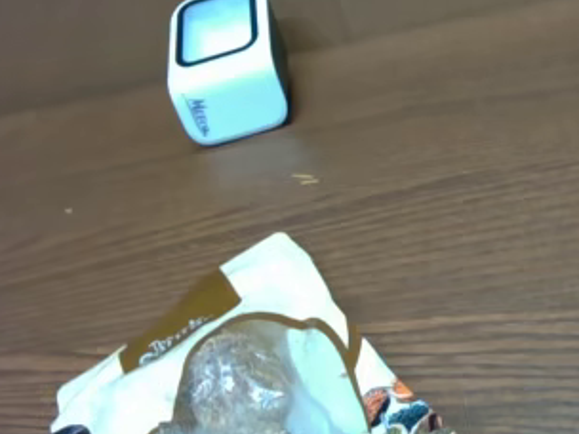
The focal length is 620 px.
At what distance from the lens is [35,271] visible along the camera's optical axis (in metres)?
0.490

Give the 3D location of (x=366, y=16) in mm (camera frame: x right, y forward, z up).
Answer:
(77, 604, 196)

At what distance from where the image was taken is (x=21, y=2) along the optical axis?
0.713 metres

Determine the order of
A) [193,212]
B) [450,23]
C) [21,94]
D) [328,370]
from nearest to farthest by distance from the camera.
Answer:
[328,370], [193,212], [450,23], [21,94]

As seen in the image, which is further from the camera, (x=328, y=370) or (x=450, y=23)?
(x=450, y=23)

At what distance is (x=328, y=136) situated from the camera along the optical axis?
0.487 metres

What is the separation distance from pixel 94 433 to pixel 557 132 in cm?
31.7

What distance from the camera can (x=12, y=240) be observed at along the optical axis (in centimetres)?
54.1

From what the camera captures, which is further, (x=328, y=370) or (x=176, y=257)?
(x=176, y=257)

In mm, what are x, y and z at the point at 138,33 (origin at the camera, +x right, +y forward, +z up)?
(-156, 696, 195)

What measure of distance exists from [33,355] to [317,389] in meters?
0.218

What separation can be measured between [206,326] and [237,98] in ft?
0.777

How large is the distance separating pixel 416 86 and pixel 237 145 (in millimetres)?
156

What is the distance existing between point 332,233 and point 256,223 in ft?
0.210

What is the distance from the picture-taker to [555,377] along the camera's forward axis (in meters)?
0.255

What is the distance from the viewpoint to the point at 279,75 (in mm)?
507

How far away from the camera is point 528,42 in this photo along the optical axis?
48.9 cm

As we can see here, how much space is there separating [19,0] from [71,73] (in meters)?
0.087

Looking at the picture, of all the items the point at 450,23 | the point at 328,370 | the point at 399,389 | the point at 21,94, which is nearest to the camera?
the point at 399,389

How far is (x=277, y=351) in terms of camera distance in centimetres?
29.7

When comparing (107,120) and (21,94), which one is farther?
(21,94)

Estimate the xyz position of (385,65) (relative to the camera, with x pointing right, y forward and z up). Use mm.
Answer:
(86, 547, 135)

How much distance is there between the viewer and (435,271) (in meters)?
0.331
